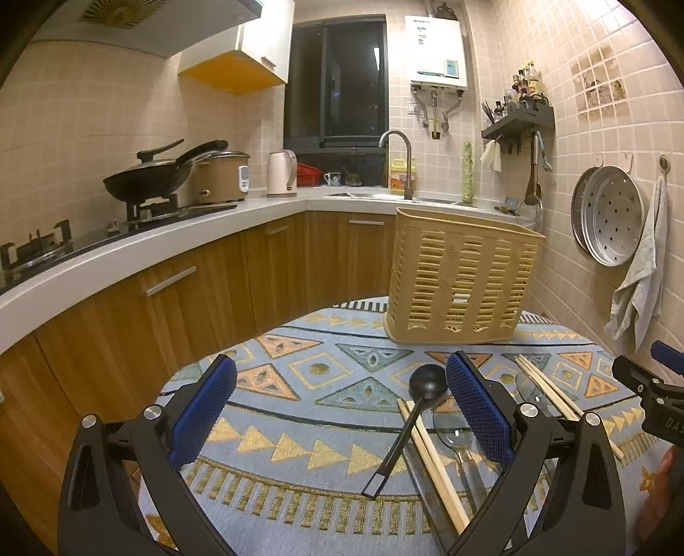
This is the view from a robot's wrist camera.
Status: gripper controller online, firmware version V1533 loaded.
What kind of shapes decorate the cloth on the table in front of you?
Triangles and diamonds

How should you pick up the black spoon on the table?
Grip it gently by its handle

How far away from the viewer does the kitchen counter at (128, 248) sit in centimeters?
31.9 cm

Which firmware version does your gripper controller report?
V1533

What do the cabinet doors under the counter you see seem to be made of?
Wood or wood-look panels

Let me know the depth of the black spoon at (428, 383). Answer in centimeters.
21.8 cm

